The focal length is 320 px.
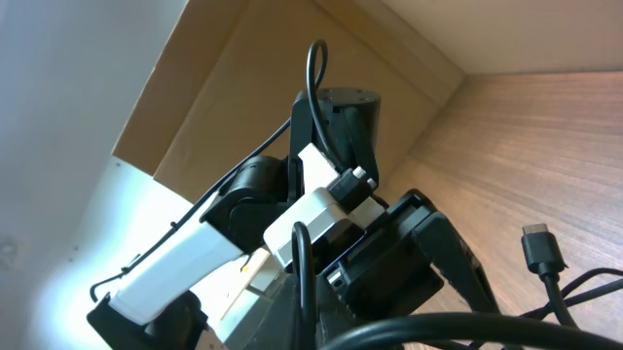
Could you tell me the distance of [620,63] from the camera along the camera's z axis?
47.8cm

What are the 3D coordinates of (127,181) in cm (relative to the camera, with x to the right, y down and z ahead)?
(-133.4, 5.2, 230.8)

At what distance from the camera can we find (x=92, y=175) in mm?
2282

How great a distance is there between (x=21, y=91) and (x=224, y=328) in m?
2.397

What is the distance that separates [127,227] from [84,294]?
73.6 centimetres

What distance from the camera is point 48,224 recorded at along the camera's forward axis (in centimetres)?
237.7

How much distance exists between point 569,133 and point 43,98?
274.7 centimetres

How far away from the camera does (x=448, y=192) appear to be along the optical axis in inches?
26.65

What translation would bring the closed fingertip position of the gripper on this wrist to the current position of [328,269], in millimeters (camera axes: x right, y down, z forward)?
(14, 29, 115)

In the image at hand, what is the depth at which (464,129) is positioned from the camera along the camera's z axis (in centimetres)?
74.9

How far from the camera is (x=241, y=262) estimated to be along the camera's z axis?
2.349 m

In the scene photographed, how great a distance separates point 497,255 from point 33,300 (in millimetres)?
3430

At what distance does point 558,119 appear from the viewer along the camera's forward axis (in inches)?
20.88

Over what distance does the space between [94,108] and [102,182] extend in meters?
0.539

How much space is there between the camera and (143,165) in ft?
3.145

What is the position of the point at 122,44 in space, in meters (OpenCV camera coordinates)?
(-1.199, -0.838, 2.012)

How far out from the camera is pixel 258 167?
0.283 metres

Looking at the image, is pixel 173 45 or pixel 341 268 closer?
pixel 341 268

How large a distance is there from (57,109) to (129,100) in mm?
491

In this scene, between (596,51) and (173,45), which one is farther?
(173,45)

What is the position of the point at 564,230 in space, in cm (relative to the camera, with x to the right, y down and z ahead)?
(34.5, 7.6, 42.1)

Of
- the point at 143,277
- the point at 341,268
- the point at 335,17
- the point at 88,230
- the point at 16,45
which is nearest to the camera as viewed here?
the point at 341,268

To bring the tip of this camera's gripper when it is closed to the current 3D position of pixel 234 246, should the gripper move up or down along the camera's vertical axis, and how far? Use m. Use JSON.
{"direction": "down", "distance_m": 0.032}

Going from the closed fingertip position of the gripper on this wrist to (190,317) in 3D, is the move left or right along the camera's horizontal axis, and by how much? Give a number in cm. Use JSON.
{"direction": "left", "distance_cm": 15.3}

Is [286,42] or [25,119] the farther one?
[25,119]

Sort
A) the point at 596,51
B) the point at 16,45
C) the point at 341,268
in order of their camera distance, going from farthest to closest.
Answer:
the point at 16,45
the point at 596,51
the point at 341,268

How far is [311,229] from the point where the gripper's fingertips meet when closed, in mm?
64
